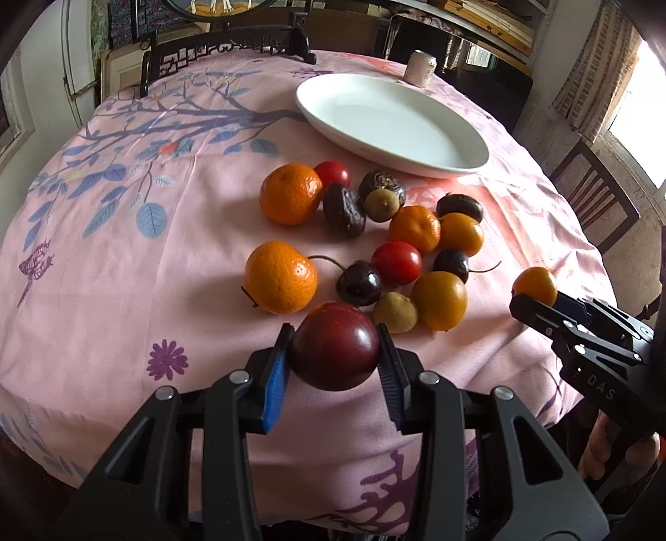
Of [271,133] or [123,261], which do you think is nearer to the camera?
[123,261]

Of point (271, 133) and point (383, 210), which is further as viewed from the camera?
point (271, 133)

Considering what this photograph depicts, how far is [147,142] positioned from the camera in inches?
8.57

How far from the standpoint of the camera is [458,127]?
0.31 meters

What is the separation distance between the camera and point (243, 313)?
5.51 inches

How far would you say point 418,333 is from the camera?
0.15 metres

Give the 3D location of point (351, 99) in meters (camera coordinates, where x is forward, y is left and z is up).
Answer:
(0.313, -0.027, 0.237)

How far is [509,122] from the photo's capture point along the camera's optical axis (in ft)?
3.70

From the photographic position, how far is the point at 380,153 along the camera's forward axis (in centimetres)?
20.4

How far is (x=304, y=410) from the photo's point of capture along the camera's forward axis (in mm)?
114

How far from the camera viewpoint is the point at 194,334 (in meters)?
0.13

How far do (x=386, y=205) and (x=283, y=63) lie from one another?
48.6cm

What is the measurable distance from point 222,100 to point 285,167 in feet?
0.79

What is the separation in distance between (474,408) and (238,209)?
188mm

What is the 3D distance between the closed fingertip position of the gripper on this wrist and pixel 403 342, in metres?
0.05

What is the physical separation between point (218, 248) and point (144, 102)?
15.37 inches

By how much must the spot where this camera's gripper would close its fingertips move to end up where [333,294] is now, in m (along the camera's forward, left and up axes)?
(0.026, -0.001, 0.016)

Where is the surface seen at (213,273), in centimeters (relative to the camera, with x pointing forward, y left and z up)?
(15.0, 7.6, -0.6)

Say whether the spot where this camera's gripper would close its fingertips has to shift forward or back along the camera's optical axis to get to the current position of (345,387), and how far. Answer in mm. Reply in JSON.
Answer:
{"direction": "back", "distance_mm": 31}

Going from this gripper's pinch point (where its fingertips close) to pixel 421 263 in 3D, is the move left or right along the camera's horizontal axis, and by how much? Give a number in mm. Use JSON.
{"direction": "right", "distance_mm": 58}

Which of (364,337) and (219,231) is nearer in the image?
(364,337)

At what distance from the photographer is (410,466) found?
0.09m

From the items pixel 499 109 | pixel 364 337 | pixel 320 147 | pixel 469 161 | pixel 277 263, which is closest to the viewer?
pixel 364 337

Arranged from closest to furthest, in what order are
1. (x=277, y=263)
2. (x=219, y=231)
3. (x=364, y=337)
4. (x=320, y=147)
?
(x=364, y=337)
(x=277, y=263)
(x=219, y=231)
(x=320, y=147)

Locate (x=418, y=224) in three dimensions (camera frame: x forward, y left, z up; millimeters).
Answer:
(168, -59, 27)

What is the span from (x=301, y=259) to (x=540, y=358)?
0.635ft
